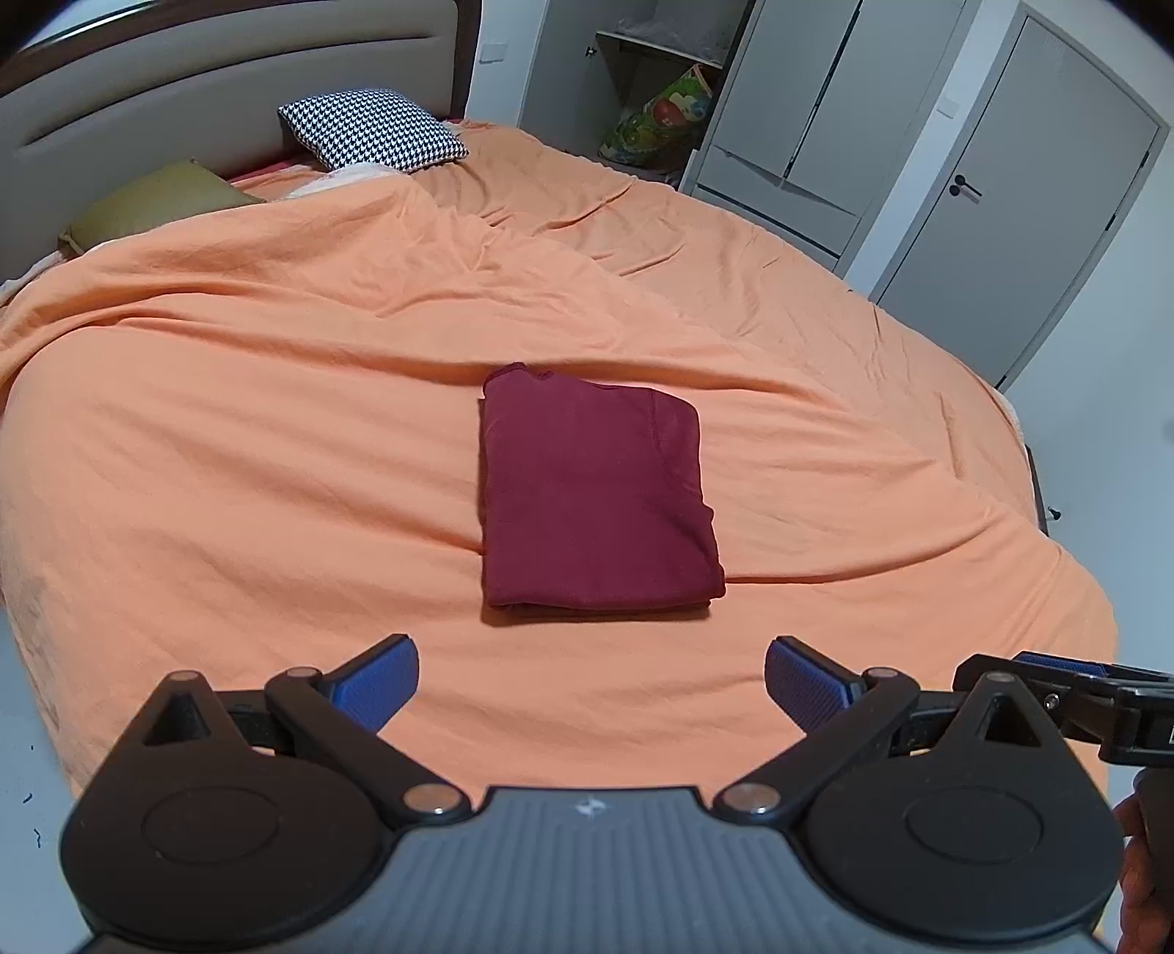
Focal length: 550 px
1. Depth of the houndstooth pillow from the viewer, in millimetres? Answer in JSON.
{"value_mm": 1127}
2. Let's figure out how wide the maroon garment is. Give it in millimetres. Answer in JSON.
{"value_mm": 208}
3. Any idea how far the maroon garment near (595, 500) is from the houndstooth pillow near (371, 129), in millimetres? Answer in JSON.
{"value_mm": 1343}
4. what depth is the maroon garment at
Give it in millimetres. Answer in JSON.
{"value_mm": 490}
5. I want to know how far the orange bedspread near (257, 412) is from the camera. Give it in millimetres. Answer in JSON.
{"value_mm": 422}
